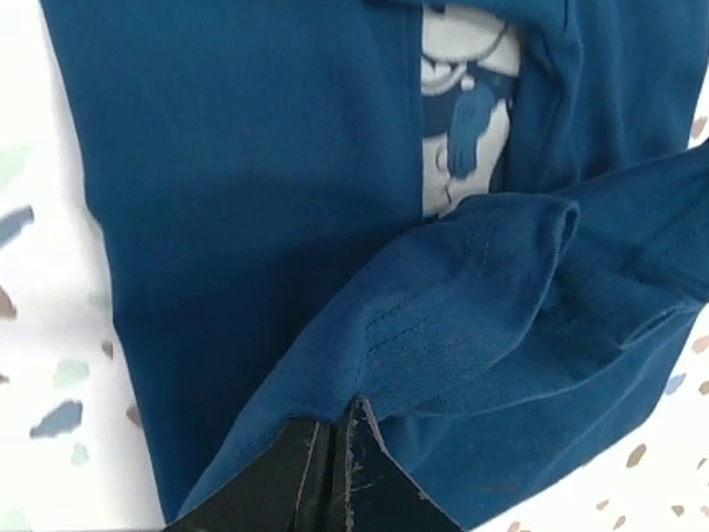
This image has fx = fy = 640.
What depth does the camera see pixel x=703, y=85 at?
About 0.245 m
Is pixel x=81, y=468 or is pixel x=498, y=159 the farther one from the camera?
Pixel x=498, y=159
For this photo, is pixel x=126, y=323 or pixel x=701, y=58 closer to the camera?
Pixel x=126, y=323
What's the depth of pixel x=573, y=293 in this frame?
About 0.195 m
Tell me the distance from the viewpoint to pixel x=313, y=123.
About 0.185 m
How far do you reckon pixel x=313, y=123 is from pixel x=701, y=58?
About 0.157 m
